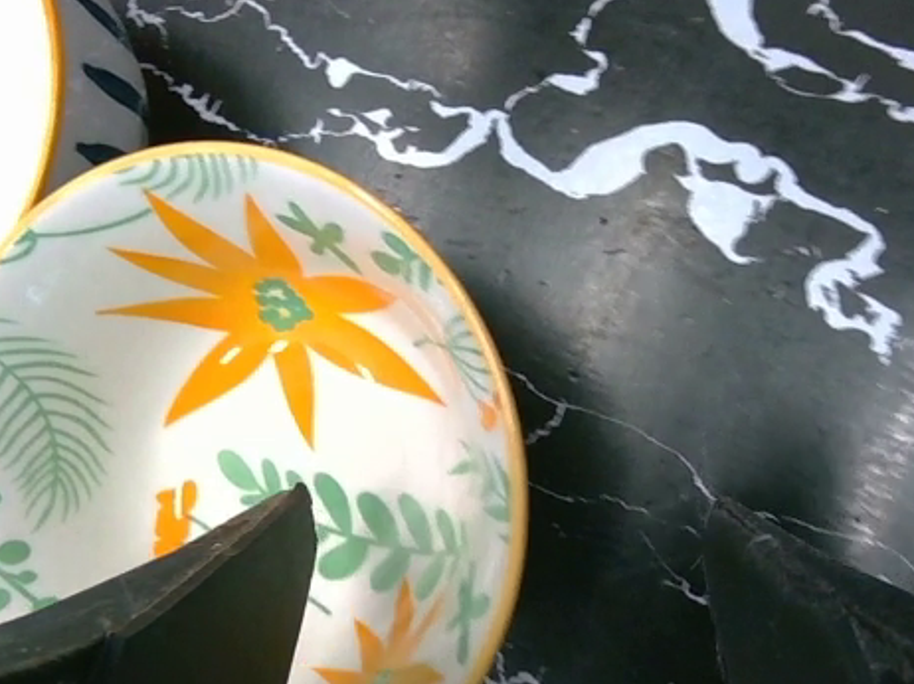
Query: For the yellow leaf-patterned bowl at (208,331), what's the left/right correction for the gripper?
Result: left: 67 mm
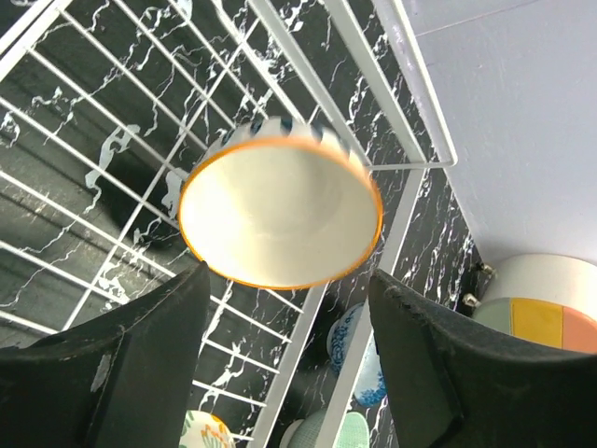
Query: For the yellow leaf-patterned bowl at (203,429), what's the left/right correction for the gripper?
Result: left: 54 mm
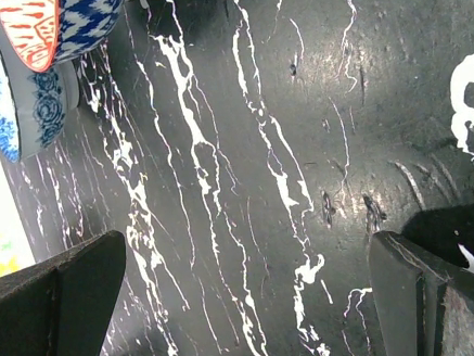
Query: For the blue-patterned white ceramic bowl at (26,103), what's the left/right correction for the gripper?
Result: left: 154 mm
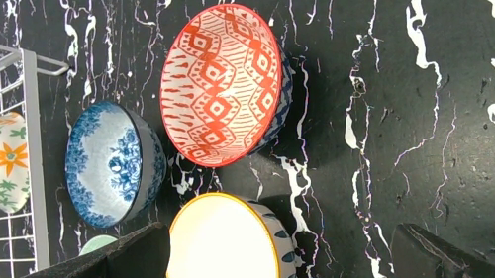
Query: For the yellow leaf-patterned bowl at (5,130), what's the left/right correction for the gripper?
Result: left: 320 mm
